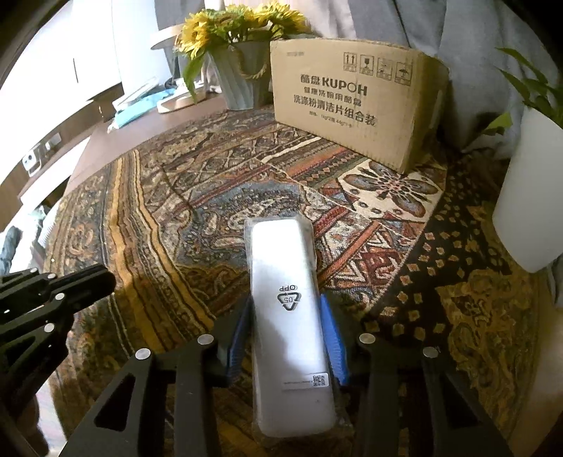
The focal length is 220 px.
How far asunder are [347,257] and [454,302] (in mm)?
91

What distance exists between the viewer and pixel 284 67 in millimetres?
233

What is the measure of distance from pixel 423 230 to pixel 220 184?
0.659 feet

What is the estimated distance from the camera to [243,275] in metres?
0.141

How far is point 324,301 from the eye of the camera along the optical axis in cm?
10.4

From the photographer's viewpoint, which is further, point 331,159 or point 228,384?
point 331,159

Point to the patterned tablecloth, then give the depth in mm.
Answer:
(175, 196), 203 mm

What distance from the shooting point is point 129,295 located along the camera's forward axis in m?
0.129

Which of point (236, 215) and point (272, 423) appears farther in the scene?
point (236, 215)

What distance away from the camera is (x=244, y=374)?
99 mm

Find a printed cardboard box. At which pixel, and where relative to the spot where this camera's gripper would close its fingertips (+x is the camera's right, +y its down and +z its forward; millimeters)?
(352, 98), offset (75, -200, 72)

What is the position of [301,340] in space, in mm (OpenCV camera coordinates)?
(8, 47, 95)

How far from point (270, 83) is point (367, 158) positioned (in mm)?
311

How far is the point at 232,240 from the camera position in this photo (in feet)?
0.528

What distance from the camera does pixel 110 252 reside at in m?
0.156

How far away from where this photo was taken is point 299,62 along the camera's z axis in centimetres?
21.1

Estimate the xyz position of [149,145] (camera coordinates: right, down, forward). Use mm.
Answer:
(-256, -182, 322)

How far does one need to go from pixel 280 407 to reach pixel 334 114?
0.290 meters

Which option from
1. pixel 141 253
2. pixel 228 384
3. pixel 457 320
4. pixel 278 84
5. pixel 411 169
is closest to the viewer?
pixel 228 384

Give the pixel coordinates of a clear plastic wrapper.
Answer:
(281, 253)
